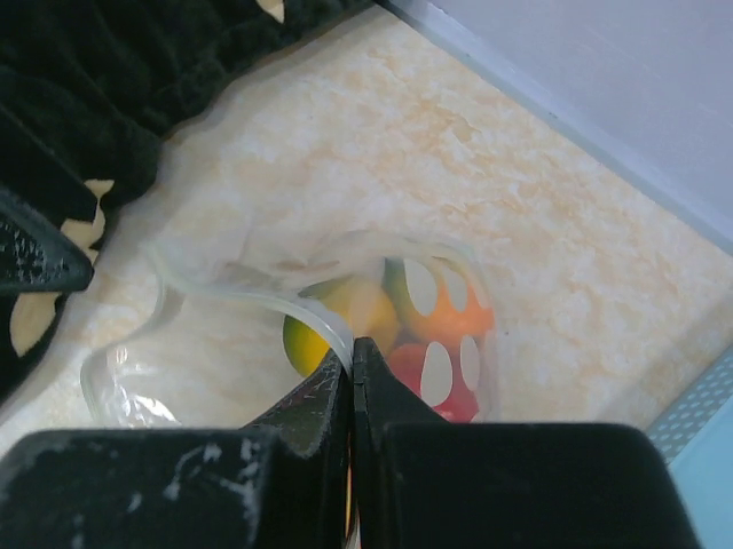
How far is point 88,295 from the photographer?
40.5 centimetres

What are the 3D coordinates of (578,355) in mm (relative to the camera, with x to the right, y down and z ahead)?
(208, 75, 436)

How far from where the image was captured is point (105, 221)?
41.4cm

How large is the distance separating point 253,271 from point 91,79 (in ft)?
0.664

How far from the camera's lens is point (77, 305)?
0.401 meters

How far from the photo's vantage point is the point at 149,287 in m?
0.413

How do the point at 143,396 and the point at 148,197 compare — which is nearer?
the point at 143,396

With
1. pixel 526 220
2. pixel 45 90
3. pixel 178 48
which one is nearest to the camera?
pixel 45 90

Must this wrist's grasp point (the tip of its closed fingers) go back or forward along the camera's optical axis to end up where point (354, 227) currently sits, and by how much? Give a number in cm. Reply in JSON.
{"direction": "forward", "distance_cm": 30.6}

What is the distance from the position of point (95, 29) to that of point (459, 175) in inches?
13.84

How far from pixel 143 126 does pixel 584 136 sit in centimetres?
48.0

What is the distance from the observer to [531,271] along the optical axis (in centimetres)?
46.1

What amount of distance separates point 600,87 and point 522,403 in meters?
0.357

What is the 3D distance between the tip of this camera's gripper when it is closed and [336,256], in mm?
295

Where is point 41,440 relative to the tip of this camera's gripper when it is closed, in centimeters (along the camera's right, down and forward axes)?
(-2.1, -0.8, -11.6)

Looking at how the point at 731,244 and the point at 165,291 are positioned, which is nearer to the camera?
the point at 165,291

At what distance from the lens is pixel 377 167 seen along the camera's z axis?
1.577 ft

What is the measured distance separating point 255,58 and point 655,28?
0.390m

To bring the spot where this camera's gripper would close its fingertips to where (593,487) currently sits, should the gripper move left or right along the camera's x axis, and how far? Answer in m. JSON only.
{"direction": "right", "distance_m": 0.020}

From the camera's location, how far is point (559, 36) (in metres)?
0.483

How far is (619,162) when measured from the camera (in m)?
0.521

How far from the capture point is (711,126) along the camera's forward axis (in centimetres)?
44.8

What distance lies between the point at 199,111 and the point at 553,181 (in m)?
0.382

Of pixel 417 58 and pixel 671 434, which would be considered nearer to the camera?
pixel 671 434

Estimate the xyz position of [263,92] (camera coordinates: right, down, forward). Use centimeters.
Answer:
(-11.4, -20.7, 49.7)

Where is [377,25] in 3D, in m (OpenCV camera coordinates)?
(0.013, -0.310, 0.546)

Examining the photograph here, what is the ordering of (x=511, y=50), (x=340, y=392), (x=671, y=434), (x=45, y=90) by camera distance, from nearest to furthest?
(x=340, y=392) → (x=45, y=90) → (x=671, y=434) → (x=511, y=50)
